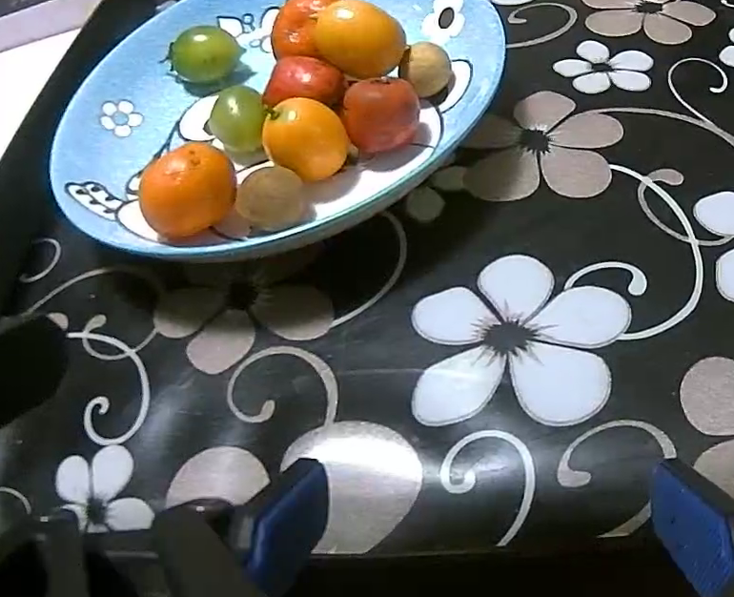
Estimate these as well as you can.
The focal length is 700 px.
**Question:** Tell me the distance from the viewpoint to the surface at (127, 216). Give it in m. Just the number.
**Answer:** 0.286

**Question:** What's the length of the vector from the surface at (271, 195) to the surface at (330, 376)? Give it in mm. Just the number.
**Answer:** 71

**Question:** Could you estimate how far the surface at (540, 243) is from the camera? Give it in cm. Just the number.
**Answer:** 25.1

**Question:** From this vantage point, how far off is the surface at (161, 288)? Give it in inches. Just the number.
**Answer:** 10.9

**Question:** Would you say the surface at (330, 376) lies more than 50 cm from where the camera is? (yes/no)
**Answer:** no

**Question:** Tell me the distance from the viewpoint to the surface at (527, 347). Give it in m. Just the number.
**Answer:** 0.227

